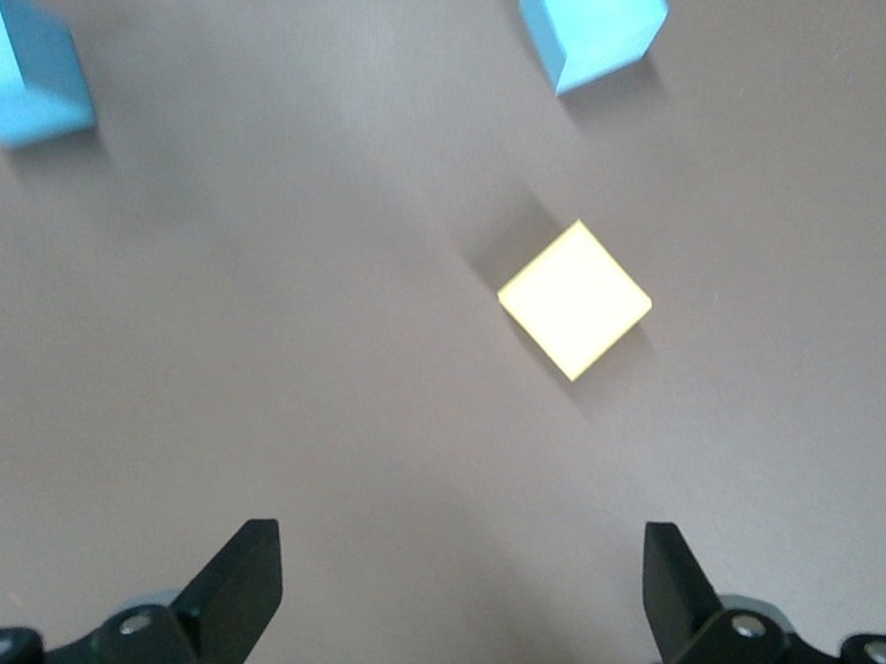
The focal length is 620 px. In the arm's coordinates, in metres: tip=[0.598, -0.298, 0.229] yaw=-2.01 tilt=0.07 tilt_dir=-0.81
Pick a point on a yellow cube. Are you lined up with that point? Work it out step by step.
Yellow cube: at (576, 300)
Going straight down, the gripper lands at: (476, 411)
Error right in the picture ~ 0.056 m
Error up in the picture ~ 0.069 m
Picture right, in the arm's axes = (cos(yaw), sin(yaw)) = (cos(-2.01), sin(-2.01)) = (-0.425, -0.905)
Picture up, in the arm's axes = (-sin(yaw), cos(yaw)) = (0.905, -0.425)
Move = error right * picture right + error up * picture up = 0.056 * (-0.425, -0.905) + 0.069 * (0.905, -0.425) = (0.039, -0.080) m
New position = tip + move = (0.598, -0.298) + (0.039, -0.080) = (0.637, -0.378) m
Distance to move = sqrt(0.039**2 + (-0.080)**2) = 0.089 m
Lined up (within 0.02 m)? 0.089 >= 0.02, so no
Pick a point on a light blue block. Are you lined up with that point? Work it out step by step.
Light blue block: at (593, 2)
Going straight down, the gripper lands at: (476, 411)
Error right in the picture ~ 0.068 m
Error up in the picture ~ 0.230 m
Picture right, in the arm's axes = (cos(yaw), sin(yaw)) = (cos(-2.01), sin(-2.01)) = (-0.425, -0.905)
Picture up, in the arm's axes = (-sin(yaw), cos(yaw)) = (0.905, -0.425)
Move = error right * picture right + error up * picture up = 0.068 * (-0.425, -0.905) + 0.230 * (0.905, -0.425) = (0.179, -0.159) m
New position = tip + move = (0.598, -0.298) + (0.179, -0.159) = (0.777, -0.457) m
Distance to move = sqrt(0.179**2 + (-0.159)**2) = 0.239 m
Lined up (within 0.02 m)? 0.239 >= 0.02, so no
